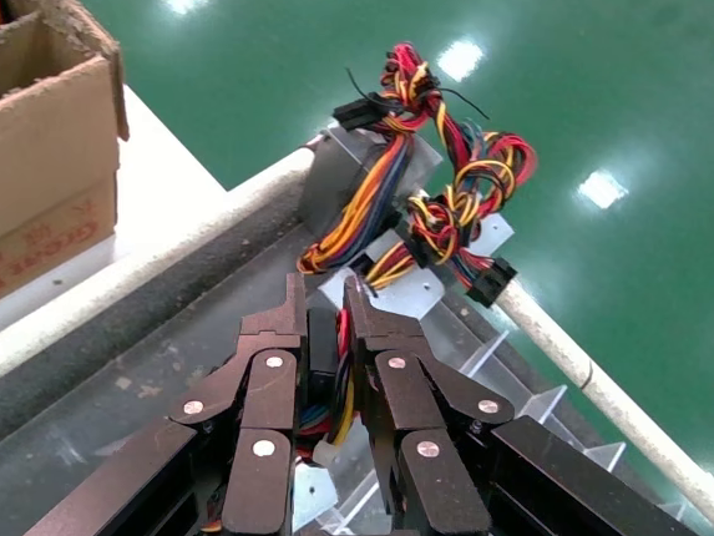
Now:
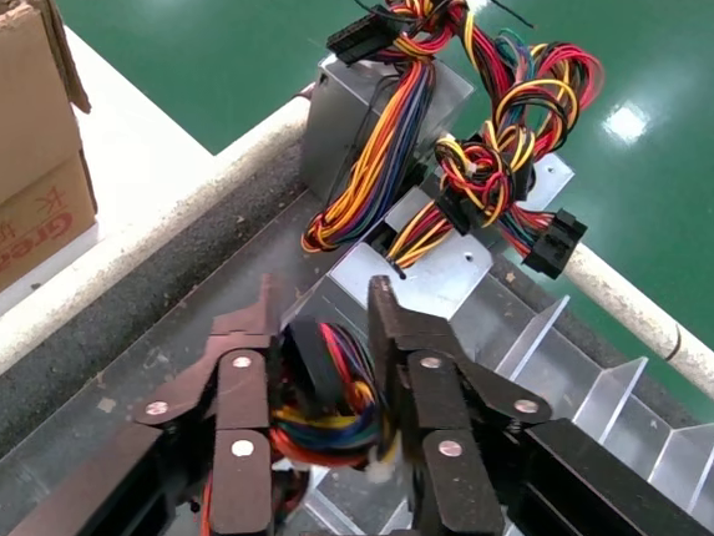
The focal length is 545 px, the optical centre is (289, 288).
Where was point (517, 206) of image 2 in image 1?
[466, 251]
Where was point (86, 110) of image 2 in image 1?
[126, 139]
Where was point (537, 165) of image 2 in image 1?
[483, 222]
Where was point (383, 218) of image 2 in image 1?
[364, 251]
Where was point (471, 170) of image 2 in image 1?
[431, 221]
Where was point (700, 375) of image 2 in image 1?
[605, 403]
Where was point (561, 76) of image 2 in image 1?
[505, 158]
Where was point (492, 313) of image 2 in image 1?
[447, 340]
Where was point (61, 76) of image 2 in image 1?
[115, 114]
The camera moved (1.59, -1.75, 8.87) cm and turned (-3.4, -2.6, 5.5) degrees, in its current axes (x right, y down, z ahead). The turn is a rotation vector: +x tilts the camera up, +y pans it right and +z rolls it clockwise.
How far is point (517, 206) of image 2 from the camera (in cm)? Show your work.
Same point in image 1: (466, 251)
Lens distortion: small
With the camera's turn undone = (466, 251) rotated by (3.4, 2.6, -5.5) degrees = (489, 199)
Parallax in x = 489 - 517 = -28 px
Pixels from centre = 489 - 289 = 200 px
Depth = (focal length * move right - pixels from centre * move ahead) / parallax = (545 * 1.59 - 200 * 8.87) / (-28) = (866.55 - 1774) / (-28) = -907.45 / (-28) = 32.4 cm
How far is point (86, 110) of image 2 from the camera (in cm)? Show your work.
Same point in image 1: (126, 139)
Lens distortion: small
With the camera's turn undone = (126, 139) rotated by (3.4, 2.6, -5.5) degrees = (135, 121)
Parallax in x = 135 - 86 = 49 px
Pixels from centre = 135 - 289 = -154 px
Depth = (focal length * move right - pixels from centre * move ahead) / parallax = (545 * 1.59 - (-154) * 8.87) / 49 = (866.55 - (-1365.98)) / 49 = 2232.53 / 49 = 45.6 cm
